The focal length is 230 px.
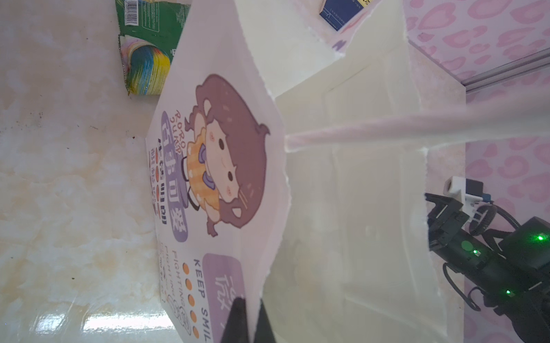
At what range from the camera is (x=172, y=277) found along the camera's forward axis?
0.172 m

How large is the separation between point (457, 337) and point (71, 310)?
82.3 centimetres

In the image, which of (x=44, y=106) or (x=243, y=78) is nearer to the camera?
(x=243, y=78)

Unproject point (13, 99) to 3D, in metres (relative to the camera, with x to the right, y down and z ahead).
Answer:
(-0.284, -0.074, 0.220)

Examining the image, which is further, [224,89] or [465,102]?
[465,102]

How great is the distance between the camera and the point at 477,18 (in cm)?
62.4

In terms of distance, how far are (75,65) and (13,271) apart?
8.85 inches

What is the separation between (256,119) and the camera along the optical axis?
0.080 m

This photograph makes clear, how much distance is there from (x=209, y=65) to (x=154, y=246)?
25.9 cm

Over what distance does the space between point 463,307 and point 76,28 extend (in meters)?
0.968

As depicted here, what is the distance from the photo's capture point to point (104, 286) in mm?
248

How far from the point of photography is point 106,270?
0.250 meters

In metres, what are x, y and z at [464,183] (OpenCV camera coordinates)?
(0.344, 0.022, 0.477)

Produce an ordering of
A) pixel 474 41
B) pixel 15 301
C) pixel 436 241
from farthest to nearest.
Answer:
1. pixel 474 41
2. pixel 436 241
3. pixel 15 301

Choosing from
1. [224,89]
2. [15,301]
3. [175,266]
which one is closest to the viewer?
[224,89]

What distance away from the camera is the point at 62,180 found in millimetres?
236

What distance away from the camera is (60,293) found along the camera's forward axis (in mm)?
224

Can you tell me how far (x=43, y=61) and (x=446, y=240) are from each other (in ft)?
1.964

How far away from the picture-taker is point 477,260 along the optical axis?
15.75 inches

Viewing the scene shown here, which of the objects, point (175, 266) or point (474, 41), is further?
point (474, 41)

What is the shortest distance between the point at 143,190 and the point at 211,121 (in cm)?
23.0

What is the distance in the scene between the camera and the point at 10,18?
22.6 centimetres

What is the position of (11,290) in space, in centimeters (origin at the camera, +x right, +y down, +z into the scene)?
(-27.1, 11.5, 20.4)
